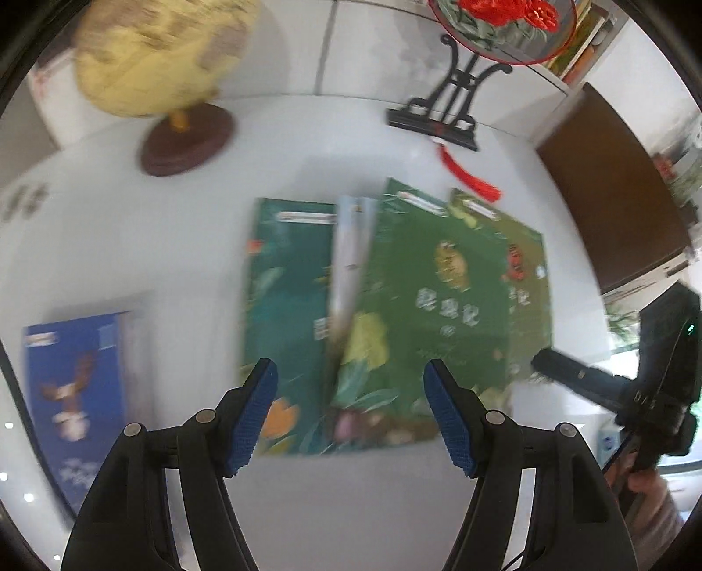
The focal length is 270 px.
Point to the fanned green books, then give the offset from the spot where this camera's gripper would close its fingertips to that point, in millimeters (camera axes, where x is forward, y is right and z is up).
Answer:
(395,307), offset (81, 37, 23)

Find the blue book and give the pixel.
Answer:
(75, 395)

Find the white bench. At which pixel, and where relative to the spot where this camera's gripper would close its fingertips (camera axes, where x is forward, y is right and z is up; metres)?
[351,505], offset (0.036, 0.002, -0.136)

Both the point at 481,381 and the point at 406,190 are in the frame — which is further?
the point at 406,190

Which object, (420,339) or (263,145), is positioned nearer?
(420,339)

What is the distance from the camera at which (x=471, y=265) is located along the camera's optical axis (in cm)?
24.9

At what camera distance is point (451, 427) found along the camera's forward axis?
0.079 metres

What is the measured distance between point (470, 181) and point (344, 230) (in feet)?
0.709

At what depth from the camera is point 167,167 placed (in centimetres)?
22.9

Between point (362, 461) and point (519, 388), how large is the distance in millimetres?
182

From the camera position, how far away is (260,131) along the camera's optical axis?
28.1 cm

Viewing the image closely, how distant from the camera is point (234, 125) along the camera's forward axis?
0.908ft

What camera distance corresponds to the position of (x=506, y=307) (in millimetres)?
248

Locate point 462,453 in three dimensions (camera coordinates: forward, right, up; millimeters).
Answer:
(67, 35, -50)

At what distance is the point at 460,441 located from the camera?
70 mm

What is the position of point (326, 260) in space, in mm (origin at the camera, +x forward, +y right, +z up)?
(228, -19, 27)

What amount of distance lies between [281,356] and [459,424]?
148 mm

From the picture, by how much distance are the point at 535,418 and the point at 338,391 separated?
9.25 inches

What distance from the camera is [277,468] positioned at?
6.59 inches

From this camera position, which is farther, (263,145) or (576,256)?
(576,256)
